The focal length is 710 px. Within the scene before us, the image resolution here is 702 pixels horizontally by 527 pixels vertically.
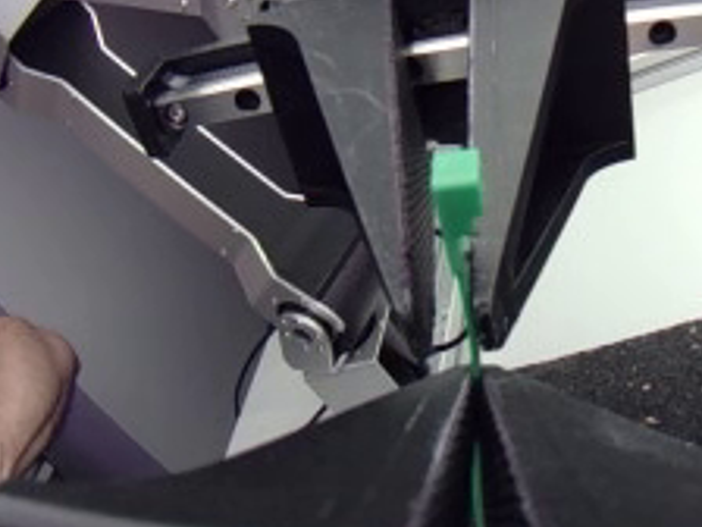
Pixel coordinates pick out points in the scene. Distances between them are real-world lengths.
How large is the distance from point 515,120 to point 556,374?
37.1 cm

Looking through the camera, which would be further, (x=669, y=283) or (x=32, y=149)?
(x=32, y=149)

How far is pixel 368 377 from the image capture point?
0.443m

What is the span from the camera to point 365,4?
134 mm

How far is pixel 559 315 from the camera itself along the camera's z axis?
1.681ft

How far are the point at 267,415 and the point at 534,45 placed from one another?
1.771ft

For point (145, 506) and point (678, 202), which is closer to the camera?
point (145, 506)

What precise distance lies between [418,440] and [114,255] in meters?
1.566

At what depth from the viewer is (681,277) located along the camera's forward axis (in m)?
0.464

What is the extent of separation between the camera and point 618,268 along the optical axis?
51.2 centimetres

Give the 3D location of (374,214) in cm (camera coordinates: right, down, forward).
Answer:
(0.3, -0.7, 10.6)

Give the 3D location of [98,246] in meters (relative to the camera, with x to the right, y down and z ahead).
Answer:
(-0.560, -0.028, 1.508)

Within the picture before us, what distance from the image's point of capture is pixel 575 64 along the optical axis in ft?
0.460

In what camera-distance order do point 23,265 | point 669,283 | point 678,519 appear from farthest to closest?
point 23,265
point 669,283
point 678,519

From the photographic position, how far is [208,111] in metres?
0.172

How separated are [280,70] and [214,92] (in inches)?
1.14

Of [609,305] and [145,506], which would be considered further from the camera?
[609,305]

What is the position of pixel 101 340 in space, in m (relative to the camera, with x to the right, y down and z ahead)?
(-0.542, 0.171, 1.472)

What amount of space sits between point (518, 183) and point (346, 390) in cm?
36.9

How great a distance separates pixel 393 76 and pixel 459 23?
4.4 cm

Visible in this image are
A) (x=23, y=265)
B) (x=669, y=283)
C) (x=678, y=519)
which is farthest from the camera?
(x=23, y=265)

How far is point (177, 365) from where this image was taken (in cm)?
163.8

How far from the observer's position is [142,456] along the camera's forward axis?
4.993 feet
